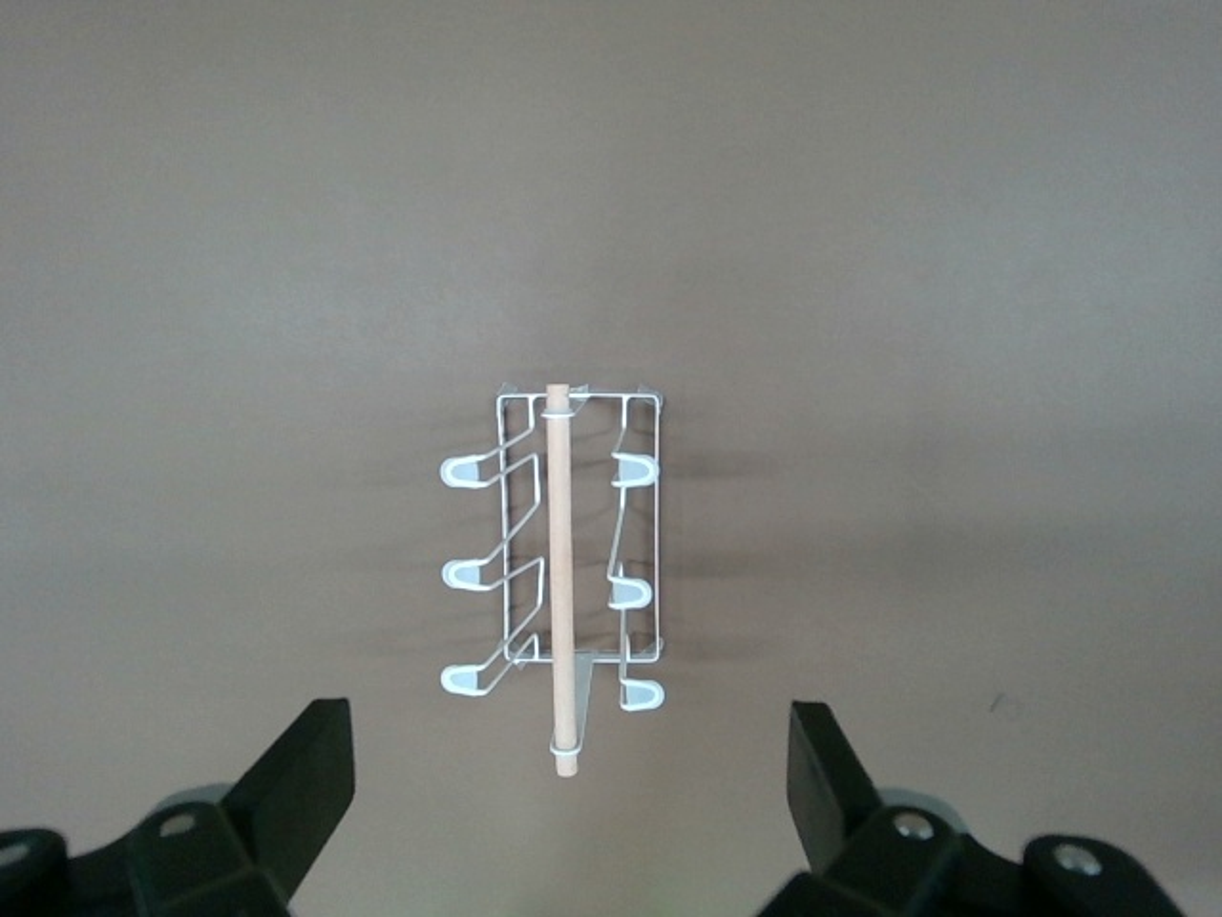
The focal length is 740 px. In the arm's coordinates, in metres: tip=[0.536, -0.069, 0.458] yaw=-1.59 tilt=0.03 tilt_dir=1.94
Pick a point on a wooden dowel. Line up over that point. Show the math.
Wooden dowel: pixel (558, 392)
Where the gripper would land: (622, 486)
Offset right in the image ≈ -0.033 m
Offset up in the image ≈ 0.078 m
Image right, in the arm's axes = (cos(yaw), sin(yaw)) = (cos(-1.59), sin(-1.59)) = (-0.019, -1.000)
Image up, in the arm's axes = (-sin(yaw), cos(yaw)) = (1.000, -0.019)
Move = offset right × image right + offset up × image up = -0.033 × (-0.019, -1.000) + 0.078 × (1.000, -0.019) = (0.079, 0.032) m
Goal = tip + move = (0.536, -0.069) + (0.079, 0.032) = (0.615, -0.037) m
Length of the move = √(0.079² + 0.032²) = 0.085 m
Lined up already (within 0.02 m)? 0.085 ≥ 0.02, so no
